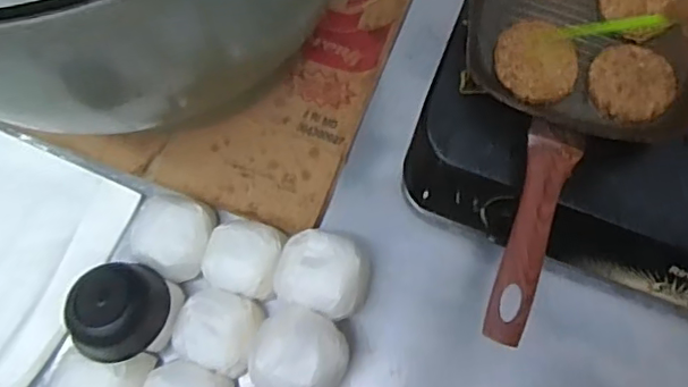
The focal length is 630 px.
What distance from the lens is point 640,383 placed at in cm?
65.9

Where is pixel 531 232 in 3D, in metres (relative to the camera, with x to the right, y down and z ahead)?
(0.153, 0.030, 0.508)

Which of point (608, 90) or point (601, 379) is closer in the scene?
point (608, 90)

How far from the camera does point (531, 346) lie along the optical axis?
2.156 ft

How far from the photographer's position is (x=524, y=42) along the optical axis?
56.4 cm

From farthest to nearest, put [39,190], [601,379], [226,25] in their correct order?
[39,190] → [601,379] → [226,25]

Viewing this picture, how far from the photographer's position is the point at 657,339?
2.196 feet

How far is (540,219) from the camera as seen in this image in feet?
1.687

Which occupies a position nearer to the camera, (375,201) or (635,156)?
(635,156)

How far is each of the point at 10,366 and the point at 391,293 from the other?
0.386m

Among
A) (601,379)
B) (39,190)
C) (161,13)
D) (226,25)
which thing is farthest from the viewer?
(39,190)

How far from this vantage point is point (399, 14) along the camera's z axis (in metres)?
0.743

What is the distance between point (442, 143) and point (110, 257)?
1.211ft

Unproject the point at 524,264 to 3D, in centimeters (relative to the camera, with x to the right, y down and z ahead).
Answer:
(14.4, 5.6, 50.0)

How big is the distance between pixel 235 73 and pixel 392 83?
0.180 meters

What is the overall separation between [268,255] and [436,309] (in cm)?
18.7

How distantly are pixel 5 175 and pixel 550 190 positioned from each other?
1.897ft

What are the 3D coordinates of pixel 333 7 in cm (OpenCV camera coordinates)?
(-1.1, -22.6, 75.1)

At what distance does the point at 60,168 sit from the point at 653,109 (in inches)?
24.21

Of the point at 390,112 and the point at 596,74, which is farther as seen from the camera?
the point at 390,112

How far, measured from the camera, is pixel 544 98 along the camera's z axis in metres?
0.555

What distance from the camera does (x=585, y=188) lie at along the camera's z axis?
0.577 metres

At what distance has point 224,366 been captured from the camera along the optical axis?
0.652m
